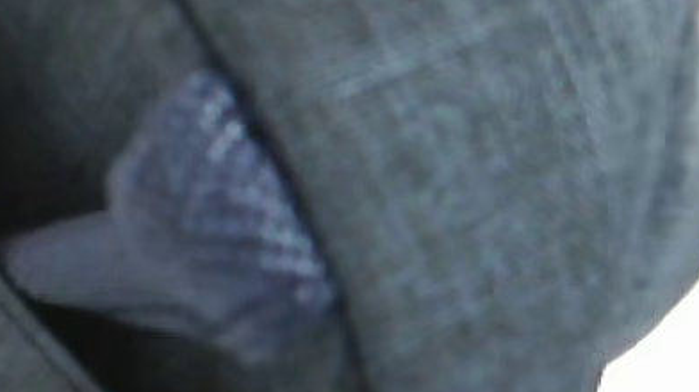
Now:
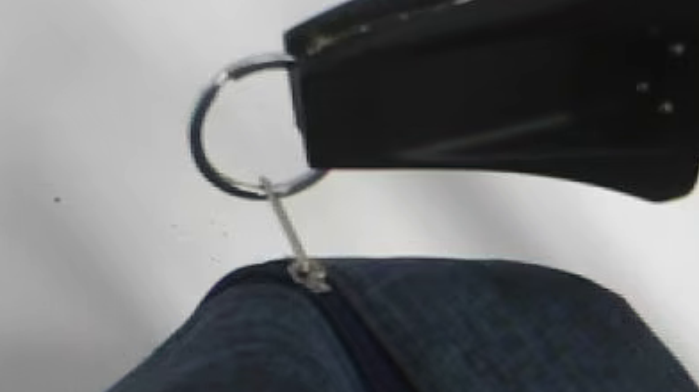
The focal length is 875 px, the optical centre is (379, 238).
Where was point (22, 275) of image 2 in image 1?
out of view
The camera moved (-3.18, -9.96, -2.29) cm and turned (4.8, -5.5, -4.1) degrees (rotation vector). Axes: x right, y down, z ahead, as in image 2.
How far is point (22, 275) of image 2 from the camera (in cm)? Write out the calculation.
Match in image 1: out of view, so can't triangulate
Estimated depth: about 32.3 cm
